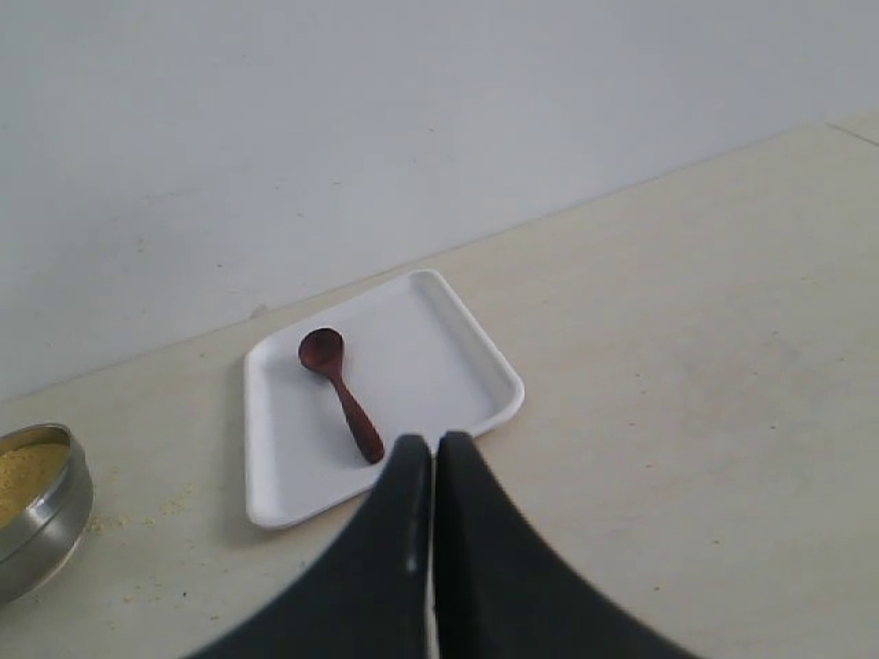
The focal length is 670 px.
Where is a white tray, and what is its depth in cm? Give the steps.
Pixel: (426, 371)
Opposite edges: (246, 447), (483, 332)
Apparent size = sqrt((483 - 246)**2 + (447 - 332)**2) = 263 px
Physical size ~ 19.5 cm
Depth = focal length * physical size / apparent size = 670 * 19.5 / 263 = 49.7 cm
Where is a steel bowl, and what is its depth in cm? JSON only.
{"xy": [41, 536], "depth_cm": 43.3}
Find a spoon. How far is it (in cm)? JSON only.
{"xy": [322, 349], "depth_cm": 57.2}
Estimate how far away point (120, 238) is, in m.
0.662
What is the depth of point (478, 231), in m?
0.683
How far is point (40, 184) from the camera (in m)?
0.628
